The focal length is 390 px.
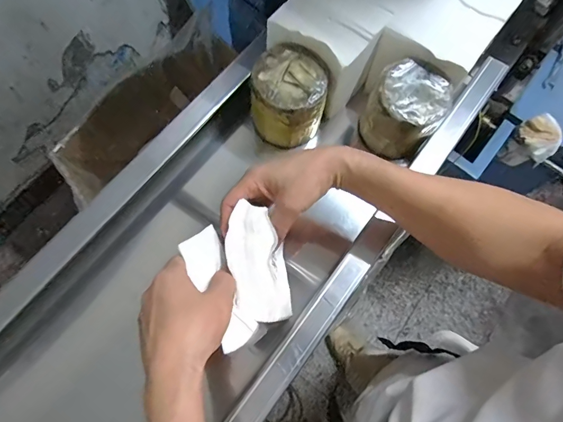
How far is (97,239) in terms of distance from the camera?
2.770 feet

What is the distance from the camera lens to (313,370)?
132.4 centimetres

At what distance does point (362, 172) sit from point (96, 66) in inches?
48.15

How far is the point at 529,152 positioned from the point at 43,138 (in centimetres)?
136.0

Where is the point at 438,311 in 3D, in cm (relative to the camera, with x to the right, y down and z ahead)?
(56.6, 36.3, 140.4)

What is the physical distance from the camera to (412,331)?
138.2 cm

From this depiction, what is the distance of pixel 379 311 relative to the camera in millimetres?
1400

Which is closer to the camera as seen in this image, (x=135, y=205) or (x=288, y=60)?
(x=288, y=60)

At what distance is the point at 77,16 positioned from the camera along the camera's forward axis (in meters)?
1.136

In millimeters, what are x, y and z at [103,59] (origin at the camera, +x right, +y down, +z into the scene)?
(-591, -503, 1300)

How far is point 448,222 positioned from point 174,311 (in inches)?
10.24

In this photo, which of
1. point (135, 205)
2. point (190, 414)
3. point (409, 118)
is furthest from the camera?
point (135, 205)

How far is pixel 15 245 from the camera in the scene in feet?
4.702

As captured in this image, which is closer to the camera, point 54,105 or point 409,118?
point 409,118

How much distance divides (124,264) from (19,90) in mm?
667

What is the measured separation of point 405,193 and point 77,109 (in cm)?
128.6

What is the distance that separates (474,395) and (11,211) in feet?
4.943

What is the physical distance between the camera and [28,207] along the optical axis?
1.401 meters

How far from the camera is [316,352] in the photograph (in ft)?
4.318

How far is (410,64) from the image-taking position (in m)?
0.486

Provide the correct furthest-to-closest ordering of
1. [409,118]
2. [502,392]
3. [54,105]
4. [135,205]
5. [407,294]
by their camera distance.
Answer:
[407,294] > [54,105] > [135,205] > [409,118] > [502,392]

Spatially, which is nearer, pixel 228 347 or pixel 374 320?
pixel 228 347

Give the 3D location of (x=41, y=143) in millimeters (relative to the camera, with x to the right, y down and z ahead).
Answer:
(-785, -220, 1278)
